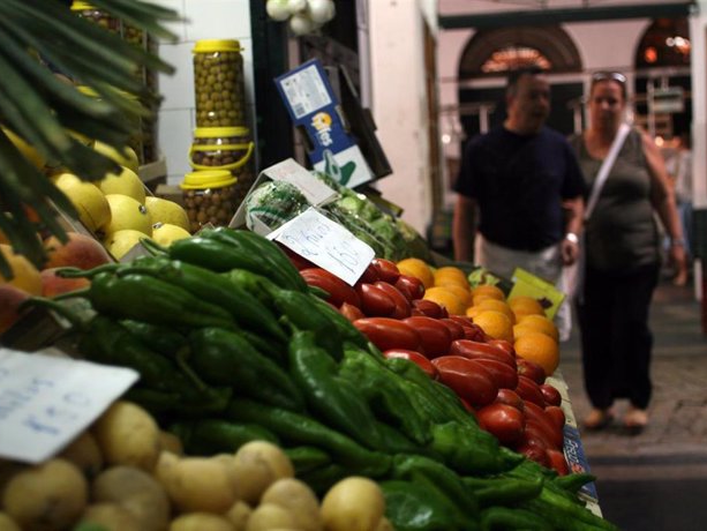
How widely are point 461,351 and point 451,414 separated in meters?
0.58

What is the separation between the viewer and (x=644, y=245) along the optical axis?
6013 millimetres

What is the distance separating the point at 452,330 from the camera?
266 centimetres

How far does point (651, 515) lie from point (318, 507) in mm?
3751

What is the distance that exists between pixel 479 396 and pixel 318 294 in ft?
1.31

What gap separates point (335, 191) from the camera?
12.6ft

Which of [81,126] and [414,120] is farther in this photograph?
[414,120]

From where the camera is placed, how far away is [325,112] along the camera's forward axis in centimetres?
420

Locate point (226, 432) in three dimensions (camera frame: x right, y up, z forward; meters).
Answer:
(-0.17, -0.23, 1.54)

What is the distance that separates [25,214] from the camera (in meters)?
1.44

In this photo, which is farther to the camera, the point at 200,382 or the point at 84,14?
the point at 84,14

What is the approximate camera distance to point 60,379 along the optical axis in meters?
1.38

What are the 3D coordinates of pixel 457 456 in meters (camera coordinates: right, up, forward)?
(0.17, -0.31, 1.82)

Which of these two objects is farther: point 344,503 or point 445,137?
point 445,137

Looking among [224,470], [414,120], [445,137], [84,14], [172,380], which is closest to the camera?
[224,470]

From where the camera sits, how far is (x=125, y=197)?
2.91 meters

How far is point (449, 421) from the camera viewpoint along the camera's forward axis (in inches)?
76.3

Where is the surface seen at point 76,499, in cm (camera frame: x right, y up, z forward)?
(-29, -25, 120)

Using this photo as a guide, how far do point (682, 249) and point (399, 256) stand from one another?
9.78 ft

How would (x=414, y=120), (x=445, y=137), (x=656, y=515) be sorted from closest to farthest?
(x=656, y=515) < (x=414, y=120) < (x=445, y=137)

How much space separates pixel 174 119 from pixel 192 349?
122 inches

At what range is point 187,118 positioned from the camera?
15.1 feet

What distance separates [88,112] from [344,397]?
575 millimetres
